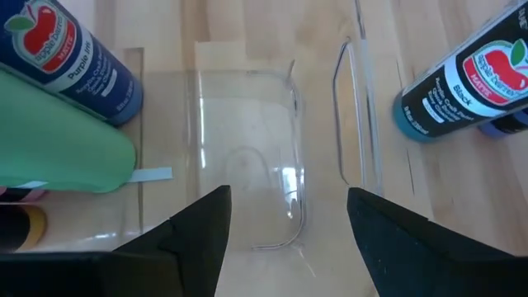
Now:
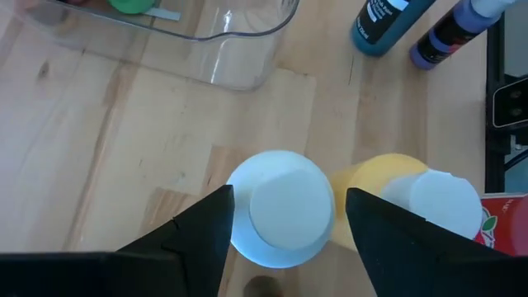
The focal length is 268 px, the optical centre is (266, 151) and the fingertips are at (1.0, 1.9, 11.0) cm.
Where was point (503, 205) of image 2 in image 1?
out of view
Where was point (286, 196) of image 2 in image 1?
out of view
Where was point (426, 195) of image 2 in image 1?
out of view
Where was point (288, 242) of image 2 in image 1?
out of view
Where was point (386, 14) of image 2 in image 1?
[462, 119]
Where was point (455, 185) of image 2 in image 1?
out of view
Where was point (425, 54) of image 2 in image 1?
[505, 129]
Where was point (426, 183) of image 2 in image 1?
out of view
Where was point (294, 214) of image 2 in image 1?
out of view
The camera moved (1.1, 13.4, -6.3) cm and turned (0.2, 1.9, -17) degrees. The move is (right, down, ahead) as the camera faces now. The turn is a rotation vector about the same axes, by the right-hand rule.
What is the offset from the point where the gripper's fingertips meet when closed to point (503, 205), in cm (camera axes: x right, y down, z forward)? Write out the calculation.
Same point in image 1: out of view, so can't triangulate
Depth by eye ≈ 14.5 cm
Right of the camera ≈ 13.0 cm
Down from the camera ≈ 3.0 cm
From the fingertips = (right, down, depth) - fingertips = (13.0, 3.0, 14.5) - (1.0, 1.9, 11.0) = (12.0, 1.1, 3.5) cm
Between the fingers? no
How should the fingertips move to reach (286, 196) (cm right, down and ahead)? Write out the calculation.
Same point in image 1: out of view, so can't triangulate
Depth by eye ≈ 10.8 cm
Right of the camera = (x - centre x) * depth / focal length = (286 - 266) * 10.8 / 268 = 0.8 cm
Down from the camera = (y - centre y) * depth / focal length = (196 - 151) * 10.8 / 268 = 1.8 cm
From the fingertips = (right, down, depth) - fingertips = (0.8, 1.8, 10.8) - (1.0, 1.9, 11.0) = (-0.2, -0.1, -0.2) cm
Between the fingers? yes
